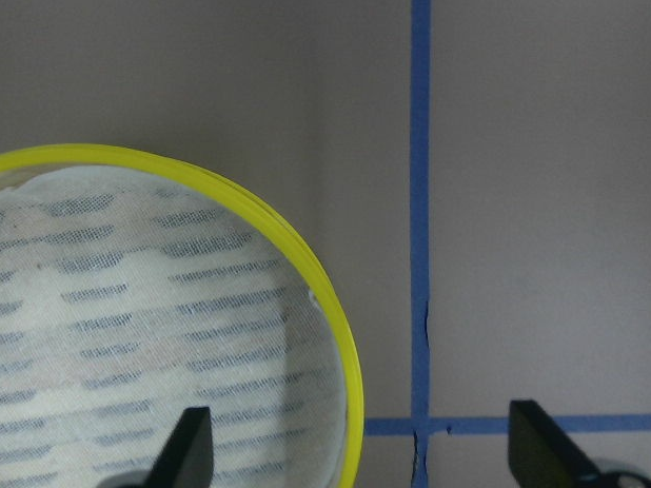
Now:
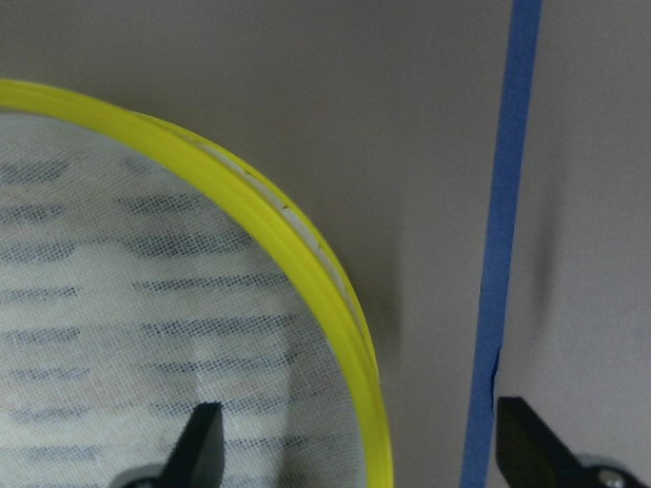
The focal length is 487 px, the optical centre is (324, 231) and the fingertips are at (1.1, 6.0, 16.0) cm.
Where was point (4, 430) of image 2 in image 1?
[78, 396]
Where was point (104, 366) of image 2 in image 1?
[152, 339]
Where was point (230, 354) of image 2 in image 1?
[242, 320]
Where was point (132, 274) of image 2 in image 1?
[167, 270]
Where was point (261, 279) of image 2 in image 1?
[259, 264]
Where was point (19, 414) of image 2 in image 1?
[89, 383]
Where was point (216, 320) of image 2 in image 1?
[230, 297]
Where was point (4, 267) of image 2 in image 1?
[71, 275]
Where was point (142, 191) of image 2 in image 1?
[171, 211]
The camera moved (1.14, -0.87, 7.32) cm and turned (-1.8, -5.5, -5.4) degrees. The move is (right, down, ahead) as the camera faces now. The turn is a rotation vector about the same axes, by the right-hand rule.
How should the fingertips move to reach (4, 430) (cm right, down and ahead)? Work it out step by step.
Match in image 1: (78, 396)
Lens distortion: small
Without the rotation = (78, 396) rotated by (1.8, 5.5, 5.4) degrees = (123, 352)
Shift in x = 123 - 4 = 119 px
Pixels from centre = 123 - 324 = -201 px
Depth = (focal length × move right - pixels from centre × move ahead) / shift = (487 × 1.14 - (-201) × 7.32) / 119 = (555.18 - (-1471.32)) / 119 = 2026.5 / 119 = 17.0 cm
Right of the camera = (x - centre x) × depth / focal length = (4 - 324) × 17.0 / 487 = -11.2 cm
Down from the camera = (y - centre y) × depth / focal length = (430 - 231) × 17.0 / 487 = 6.9 cm
From the fingertips = (right, down, depth) - fingertips = (-11.2, 6.9, 17.0) - (1.1, 6.0, 16.0) = (-12.3, 0.9, 1.0) cm
Is that point where the fingertips would close? no
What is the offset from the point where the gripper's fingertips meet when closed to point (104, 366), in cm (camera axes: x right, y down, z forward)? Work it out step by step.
Match in image 1: (152, 339)
Lens distortion: small
Without the rotation = (152, 339) rotated by (1.8, 5.5, 5.4) degrees = (196, 306)
Shift in x = 196 - 104 = 92 px
Pixels from centre = 196 - 324 = -128 px
Depth = (focal length × move right - pixels from centre × move ahead) / shift = (487 × 1.14 - (-128) × 7.32) / 92 = (555.18 - (-936.96)) / 92 = 1492.14 / 92 = 16.2 cm
Right of the camera = (x - centre x) × depth / focal length = (104 - 324) × 16.2 / 487 = -7.3 cm
Down from the camera = (y - centre y) × depth / focal length = (366 - 231) × 16.2 / 487 = 4.5 cm
From the fingertips = (right, down, depth) - fingertips = (-7.3, 4.5, 16.2) - (1.1, 6.0, 16.0) = (-8.4, -1.5, 0.2) cm
Is that point where the fingertips would close? no
